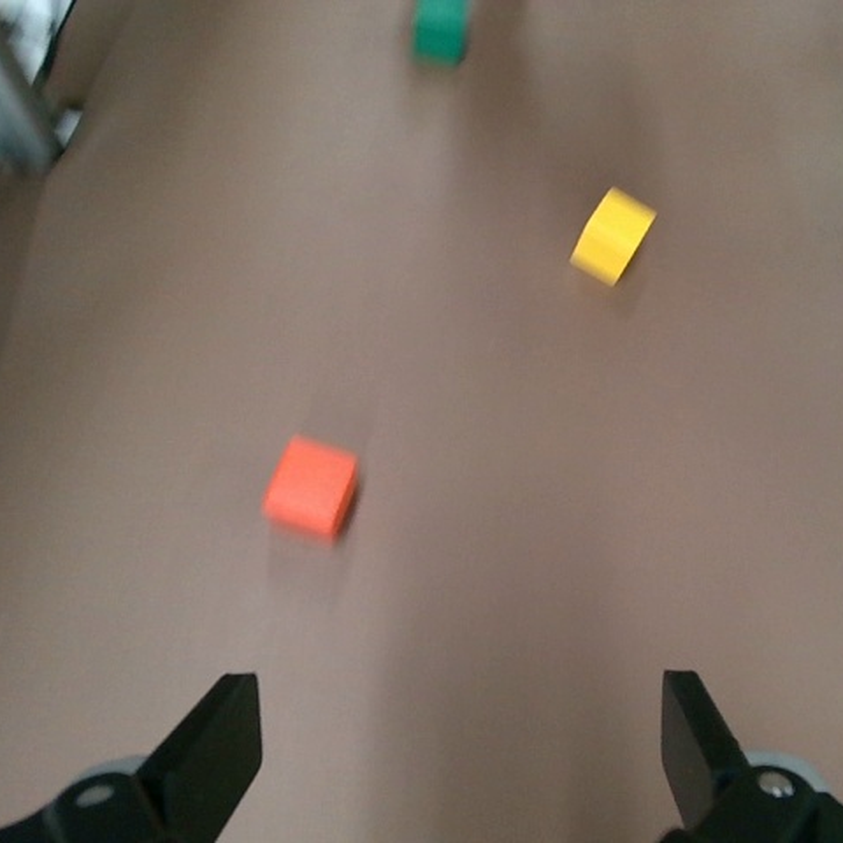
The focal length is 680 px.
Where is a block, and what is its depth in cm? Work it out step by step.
Location: (619, 223)
Edges: (591, 273), (633, 200)
Apparent span = sqrt((633 - 591)**2 + (273 - 200)**2) = 84 px
Actual span ~ 7.6 cm
Depth = focal length * actual span / apparent span = 680 * 7.6 / 84 = 61.5 cm
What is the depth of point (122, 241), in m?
0.564
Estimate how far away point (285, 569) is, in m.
0.491
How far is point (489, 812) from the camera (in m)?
0.457
